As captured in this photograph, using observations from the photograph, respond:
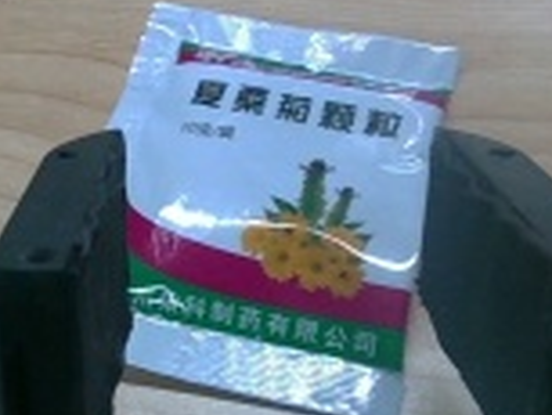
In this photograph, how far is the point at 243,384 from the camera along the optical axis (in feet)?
0.456

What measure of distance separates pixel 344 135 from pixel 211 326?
0.047m

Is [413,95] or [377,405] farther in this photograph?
[413,95]

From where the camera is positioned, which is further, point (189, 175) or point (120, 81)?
point (120, 81)

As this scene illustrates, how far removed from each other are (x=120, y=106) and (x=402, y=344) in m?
0.079

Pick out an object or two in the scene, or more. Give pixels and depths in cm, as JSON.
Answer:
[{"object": "sachet", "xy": [297, 164], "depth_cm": 15.5}]

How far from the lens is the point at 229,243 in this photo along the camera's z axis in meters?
0.147

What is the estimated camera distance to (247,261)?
0.145m

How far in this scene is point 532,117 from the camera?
0.537 ft

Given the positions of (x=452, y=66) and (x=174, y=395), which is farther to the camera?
(x=452, y=66)

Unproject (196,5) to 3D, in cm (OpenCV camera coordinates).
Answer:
(-2.0, -5.2, 19.8)

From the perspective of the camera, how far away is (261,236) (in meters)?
0.147

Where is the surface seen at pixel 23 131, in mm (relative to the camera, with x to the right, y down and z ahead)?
(-60, -18, 181)

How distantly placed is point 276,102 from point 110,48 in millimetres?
54

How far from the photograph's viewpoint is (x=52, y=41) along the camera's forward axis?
0.649 ft

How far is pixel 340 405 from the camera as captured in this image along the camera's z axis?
0.442 ft

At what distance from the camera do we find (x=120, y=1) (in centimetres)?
20.2

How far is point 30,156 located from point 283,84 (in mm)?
61
